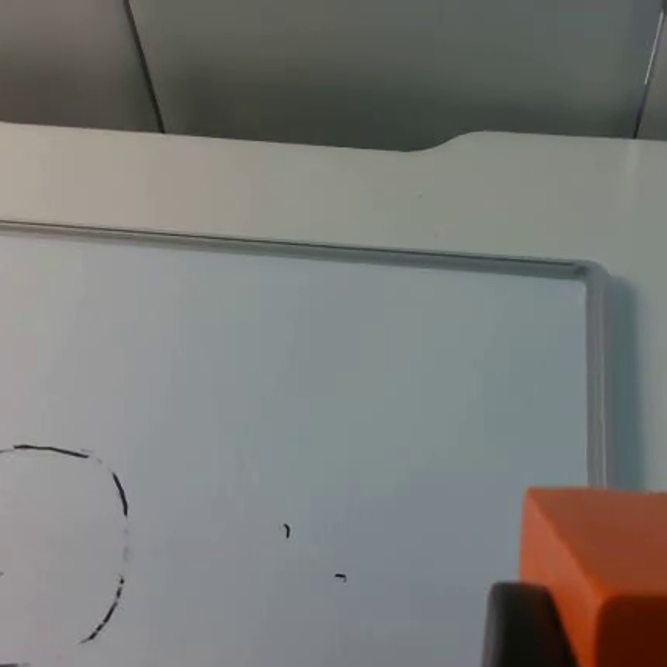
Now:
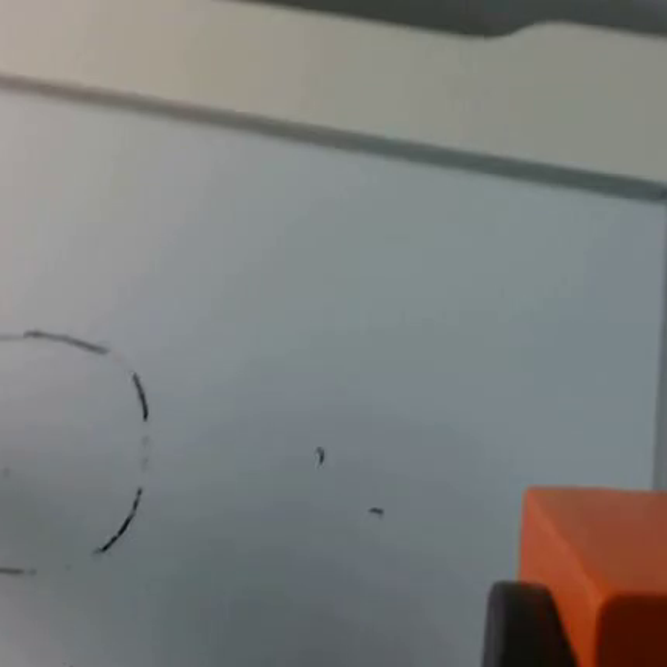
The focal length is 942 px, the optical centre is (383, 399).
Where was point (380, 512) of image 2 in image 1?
[343, 576]
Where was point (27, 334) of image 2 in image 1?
[16, 447]
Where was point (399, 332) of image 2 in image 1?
[354, 414]
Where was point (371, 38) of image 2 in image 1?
[313, 162]
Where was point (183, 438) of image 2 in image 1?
[161, 527]
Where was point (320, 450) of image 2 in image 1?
[286, 526]
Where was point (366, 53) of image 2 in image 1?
[310, 175]
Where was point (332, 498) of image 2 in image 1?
[301, 570]
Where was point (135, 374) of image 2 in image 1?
[114, 474]
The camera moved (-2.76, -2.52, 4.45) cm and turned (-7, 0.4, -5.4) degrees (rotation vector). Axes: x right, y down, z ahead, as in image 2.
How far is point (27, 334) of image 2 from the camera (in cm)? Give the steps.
Match in image 1: (16, 447)
Lens distortion: small
Corrected for the turn = (16, 447) rotated by (7, -0.4, 5.4) degrees = (10, 297)
Shift in y = 297 − 334 = -37 px
Pixels from centre = 297 − 399 = -102 px
Depth = (focal length × move down − pixels from centre × move ahead) ÷ shift = (942 × (-2.52) − (-102) × 4.45) ÷ (-37) = (-2373.84 − (-453.9)) ÷ (-37) = -1919.94 ÷ (-37) = 51.9 cm
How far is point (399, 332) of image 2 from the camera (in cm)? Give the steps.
Match in image 1: (354, 414)
Lens distortion: small
Corrected for the turn = (354, 414) rotated by (7, -0.4, 5.4) degrees = (351, 296)
Shift in x = 351 − 399 = -48 px
Pixels from centre = 351 − 383 = -32 px
Depth = (focal length × move right − pixels from centre × move ahead) ÷ shift = (942 × (-2.76) − (-32) × 4.45) ÷ (-48) = (-2599.92 − (-142.4)) ÷ (-48) = -2457.52 ÷ (-48) = 51.2 cm
